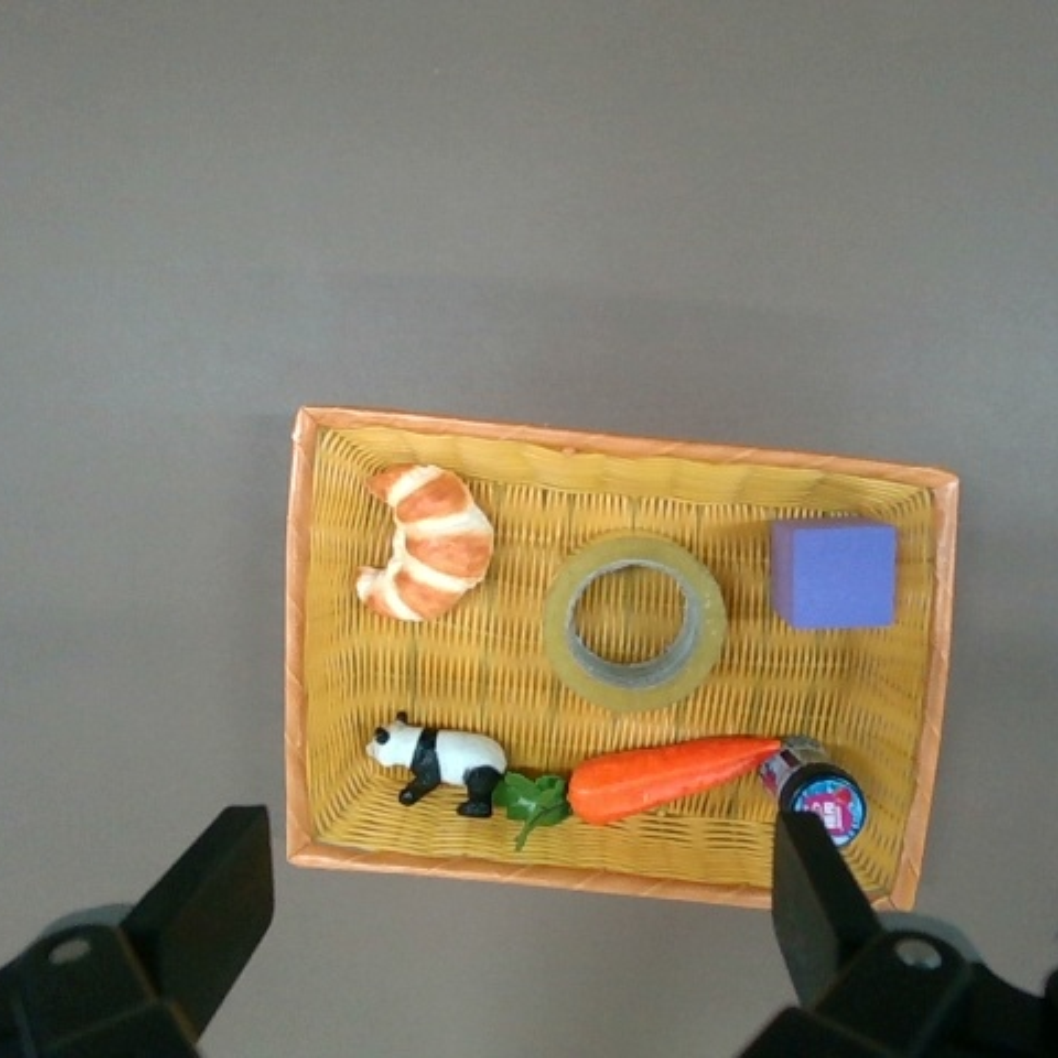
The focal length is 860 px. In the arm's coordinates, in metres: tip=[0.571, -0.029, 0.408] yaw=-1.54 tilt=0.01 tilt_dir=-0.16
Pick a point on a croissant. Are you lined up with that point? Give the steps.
Croissant: pixel (444, 541)
Going straight down, the gripper lands at: (558, 597)
Gap right in the picture: about -0.068 m
Gap up in the picture: about 0.036 m
Picture right, in the arm's axes = (cos(yaw), sin(yaw)) = (cos(-1.54), sin(-1.54)) = (0.031, -1.000)
Picture up, in the arm's axes = (-sin(yaw), cos(yaw)) = (1.000, 0.031)
Move = gap right * picture right + gap up * picture up = -0.068 * (0.031, -1.000) + 0.036 * (1.000, 0.031) = (0.034, 0.069) m
Goal = tip + move = (0.571, -0.029) + (0.034, 0.069) = (0.605, 0.040) m
Distance to move = sqrt(0.034^2 + 0.069^2) = 0.077 m
Lined up (within 0.02 m)? 0.077 >= 0.02, so no
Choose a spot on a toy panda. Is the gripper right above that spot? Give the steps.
Toy panda: pixel (459, 759)
Going straight down, the gripper lands at: (558, 597)
Gap right in the picture: about -0.065 m
Gap up in the picture: about -0.107 m
Picture right, in the arm's axes = (cos(yaw), sin(yaw)) = (cos(-1.54), sin(-1.54)) = (0.031, -1.000)
Picture up, in the arm's axes = (-sin(yaw), cos(yaw)) = (1.000, 0.031)
Move = gap right * picture right + gap up * picture up = -0.065 * (0.031, -1.000) + (-0.107) * (1.000, 0.031) = (-0.109, 0.062) m
Goal = tip + move = (0.571, -0.029) + (-0.109, 0.062) = (0.462, 0.033) m
Distance to move = sqrt((-0.109)^2 + 0.062^2) = 0.125 m
Lined up (within 0.02 m)? 0.125 >= 0.02, so no
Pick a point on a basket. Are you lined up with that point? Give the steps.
Basket: pixel (468, 671)
Going straight down, the gripper lands at: (558, 597)
Gap right in the picture: about -0.062 m
Gap up in the picture: about -0.056 m
Picture right, in the arm's axes = (cos(yaw), sin(yaw)) = (cos(-1.54), sin(-1.54)) = (0.031, -1.000)
Picture up, in the arm's axes = (-sin(yaw), cos(yaw)) = (1.000, 0.031)
Move = gap right * picture right + gap up * picture up = -0.062 * (0.031, -1.000) + (-0.056) * (1.000, 0.031) = (-0.058, 0.060) m
Goal = tip + move = (0.571, -0.029) + (-0.058, 0.060) = (0.513, 0.031) m
Distance to move = sqrt((-0.058)^2 + 0.060^2) = 0.083 m
Lined up (within 0.02 m)? 0.083 >= 0.02, so no
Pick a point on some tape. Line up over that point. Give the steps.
Tape: pixel (660, 682)
Going straight down, the gripper lands at: (558, 597)
Gap right in the picture: about 0.062 m
Gap up in the picture: about -0.055 m
Picture right, in the arm's axes = (cos(yaw), sin(yaw)) = (cos(-1.54), sin(-1.54)) = (0.031, -1.000)
Picture up, in the arm's axes = (-sin(yaw), cos(yaw)) = (1.000, 0.031)
Move = gap right * picture right + gap up * picture up = 0.062 * (0.031, -1.000) + (-0.055) * (1.000, 0.031) = (-0.053, -0.064) m
Goal = tip + move = (0.571, -0.029) + (-0.053, -0.064) = (0.518, -0.093) m
Distance to move = sqrt((-0.053)^2 + (-0.064)^2) = 0.083 m
Already lined up (within 0.02 m)? 0.083 >= 0.02, so no
